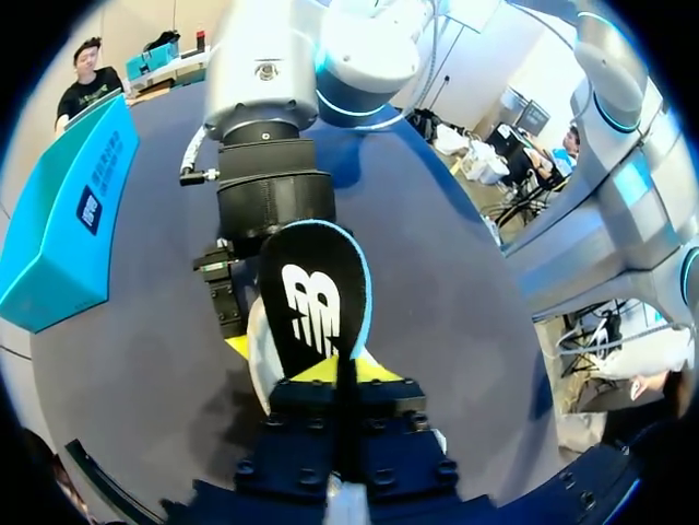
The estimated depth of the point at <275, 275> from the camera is 110 millimeters.
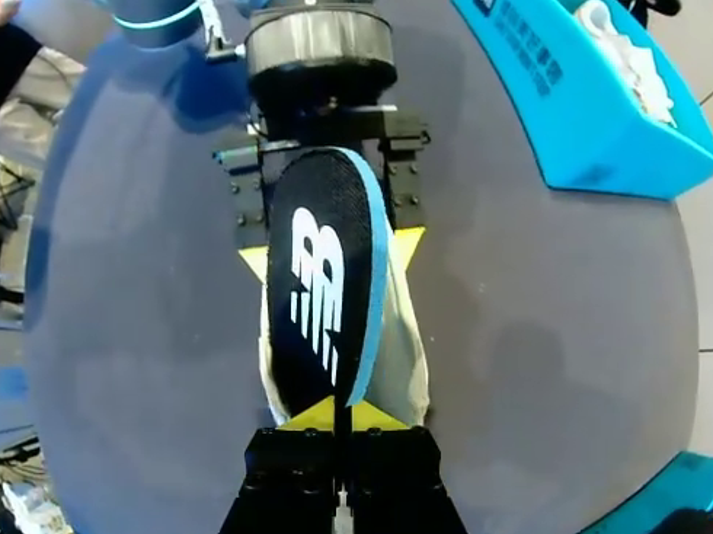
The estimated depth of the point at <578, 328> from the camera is 234 millimeters.
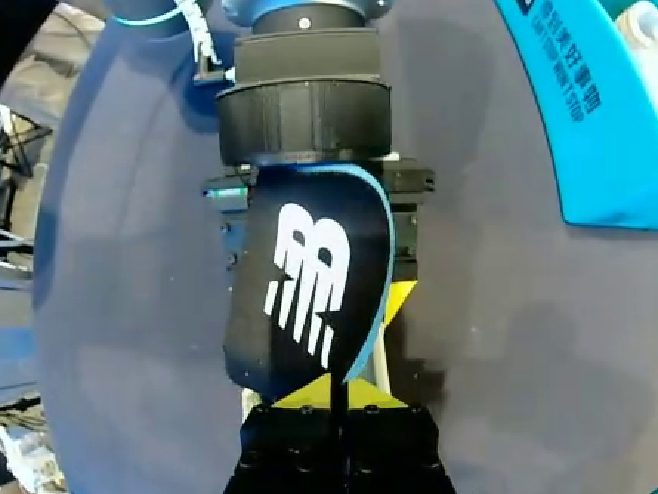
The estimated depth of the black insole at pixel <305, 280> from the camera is 110 millimeters.
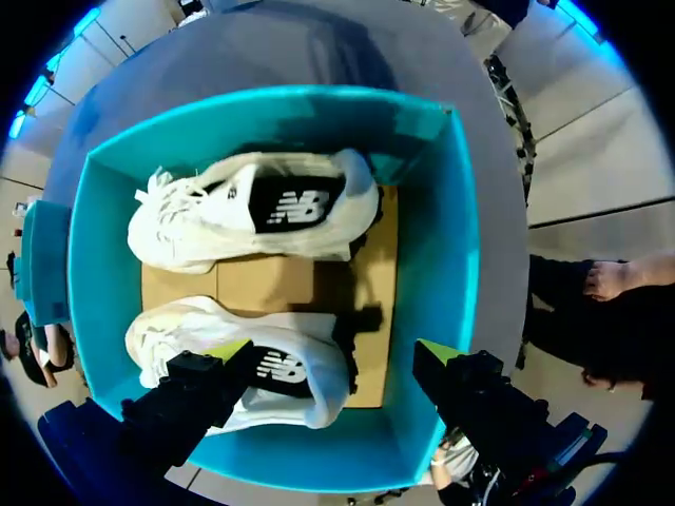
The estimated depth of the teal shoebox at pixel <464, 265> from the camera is 115 millimeters.
